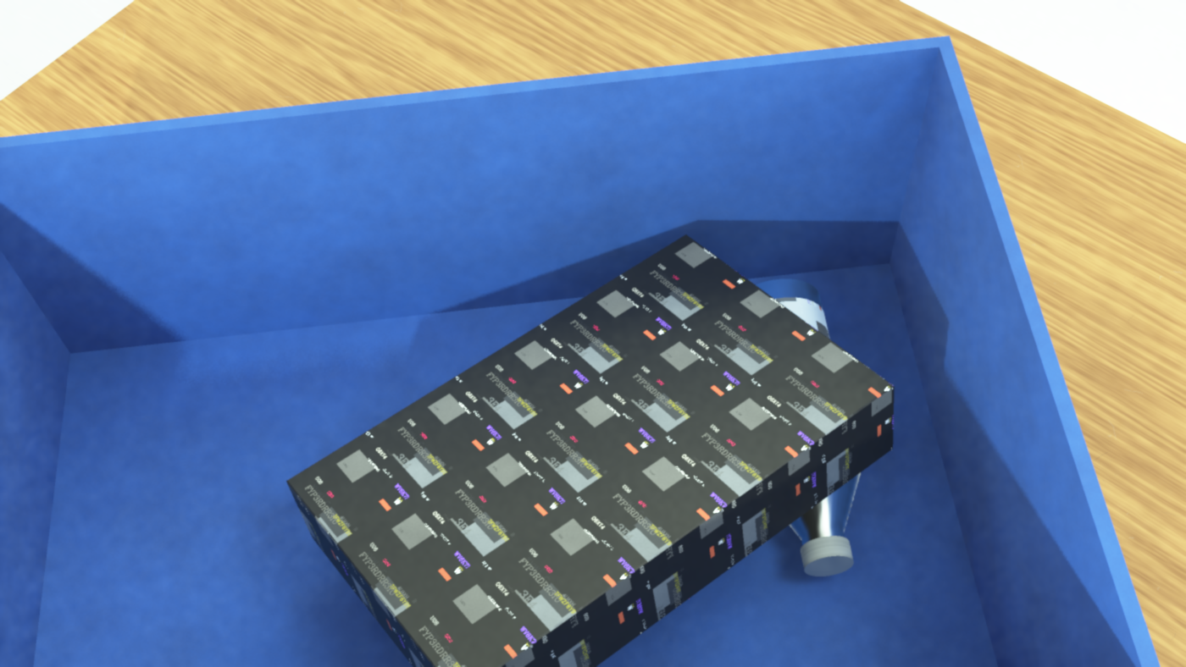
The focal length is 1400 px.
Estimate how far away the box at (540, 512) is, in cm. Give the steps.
Real size: about 30.8 cm
Endpoints: (372, 616), (825, 336)
Size in pixels = sqrt((825 - 372)^2 + (616 - 336)^2) = 533 px
Distance = focal length * real size / size in pixels = 1400 * 30.8 / 533 = 80.9 cm
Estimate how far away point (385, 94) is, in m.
1.113
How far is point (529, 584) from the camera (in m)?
0.737
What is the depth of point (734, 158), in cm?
88.4
